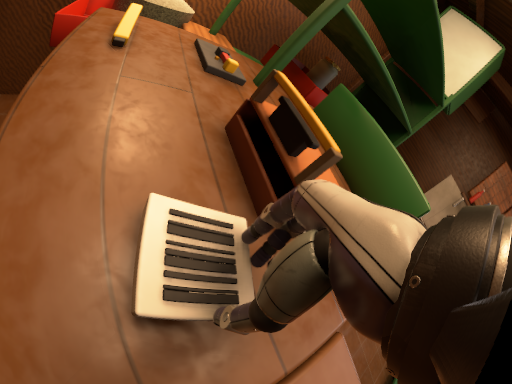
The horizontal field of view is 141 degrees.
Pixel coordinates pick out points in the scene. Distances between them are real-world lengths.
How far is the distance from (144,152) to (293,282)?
0.216 meters

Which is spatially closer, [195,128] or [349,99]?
[195,128]

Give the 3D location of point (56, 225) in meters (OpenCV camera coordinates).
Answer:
(-0.168, 0.028, 0.116)

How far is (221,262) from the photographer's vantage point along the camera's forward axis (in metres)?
0.164

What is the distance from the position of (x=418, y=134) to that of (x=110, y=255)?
3.749 metres

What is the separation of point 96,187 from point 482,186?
3.196m

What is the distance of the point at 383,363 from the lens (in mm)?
1566

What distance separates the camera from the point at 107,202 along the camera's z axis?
16.0 cm

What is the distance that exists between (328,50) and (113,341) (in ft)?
7.351

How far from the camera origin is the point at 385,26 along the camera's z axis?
89.1 centimetres

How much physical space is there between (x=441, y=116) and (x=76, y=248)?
3.899 metres

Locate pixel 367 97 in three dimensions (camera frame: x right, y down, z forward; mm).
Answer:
(1013, -859, 1574)

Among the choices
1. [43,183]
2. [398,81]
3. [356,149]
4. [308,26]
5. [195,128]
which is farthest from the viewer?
[398,81]

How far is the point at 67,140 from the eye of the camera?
0.505ft

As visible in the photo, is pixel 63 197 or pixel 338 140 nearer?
pixel 63 197

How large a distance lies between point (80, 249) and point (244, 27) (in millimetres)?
1676

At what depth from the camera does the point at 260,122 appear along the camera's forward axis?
349mm

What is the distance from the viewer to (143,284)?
4.63 inches

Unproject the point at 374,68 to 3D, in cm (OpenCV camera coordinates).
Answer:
(53.9, -56.1, 72.5)

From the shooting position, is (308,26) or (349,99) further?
(349,99)

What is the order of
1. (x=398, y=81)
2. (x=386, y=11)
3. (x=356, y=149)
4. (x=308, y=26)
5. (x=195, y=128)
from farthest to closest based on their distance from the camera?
(x=398, y=81) > (x=386, y=11) > (x=356, y=149) > (x=308, y=26) > (x=195, y=128)

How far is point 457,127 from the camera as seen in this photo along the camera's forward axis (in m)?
2.012

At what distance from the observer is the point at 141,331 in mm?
121
